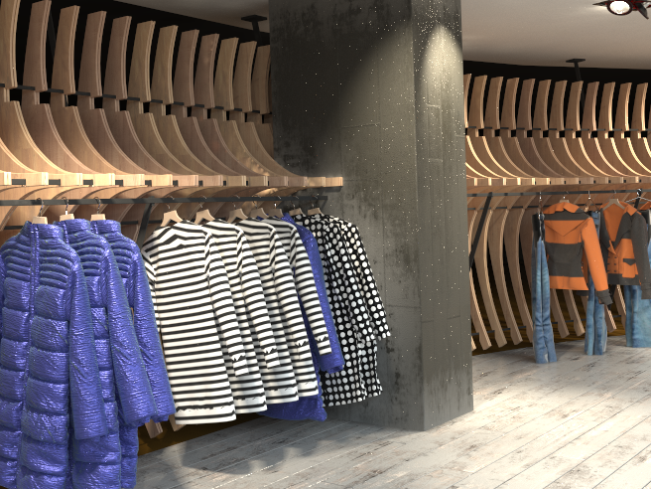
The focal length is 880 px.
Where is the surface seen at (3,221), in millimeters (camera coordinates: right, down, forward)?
(-1582, -115, 4323)

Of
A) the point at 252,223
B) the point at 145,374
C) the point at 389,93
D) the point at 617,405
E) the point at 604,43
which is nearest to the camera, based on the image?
the point at 145,374

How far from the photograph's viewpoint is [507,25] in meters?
7.00

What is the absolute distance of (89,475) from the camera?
384 centimetres

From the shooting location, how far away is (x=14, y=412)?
13.1ft

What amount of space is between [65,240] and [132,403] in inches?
31.8

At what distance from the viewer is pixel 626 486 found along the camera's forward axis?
4.19 meters

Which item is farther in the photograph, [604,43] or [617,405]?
[604,43]

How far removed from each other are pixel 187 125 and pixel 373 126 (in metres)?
1.19

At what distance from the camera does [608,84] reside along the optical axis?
8.66 meters

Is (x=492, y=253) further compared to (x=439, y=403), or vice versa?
(x=492, y=253)

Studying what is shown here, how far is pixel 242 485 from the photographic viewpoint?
440 cm

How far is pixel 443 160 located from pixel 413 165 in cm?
33

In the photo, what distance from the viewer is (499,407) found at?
19.2ft

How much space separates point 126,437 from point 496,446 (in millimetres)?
2080

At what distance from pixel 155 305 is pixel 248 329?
0.52 m

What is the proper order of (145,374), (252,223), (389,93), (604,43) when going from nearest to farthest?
1. (145,374)
2. (252,223)
3. (389,93)
4. (604,43)

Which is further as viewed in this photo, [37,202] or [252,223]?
[252,223]

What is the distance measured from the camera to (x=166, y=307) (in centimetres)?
459

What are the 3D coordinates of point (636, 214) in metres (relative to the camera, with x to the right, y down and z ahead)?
(2.73, -0.27, 7.71)

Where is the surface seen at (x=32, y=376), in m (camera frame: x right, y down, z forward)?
(-1.30, 0.58, 3.91)

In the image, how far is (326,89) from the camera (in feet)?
18.5

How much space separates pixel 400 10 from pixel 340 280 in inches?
65.5
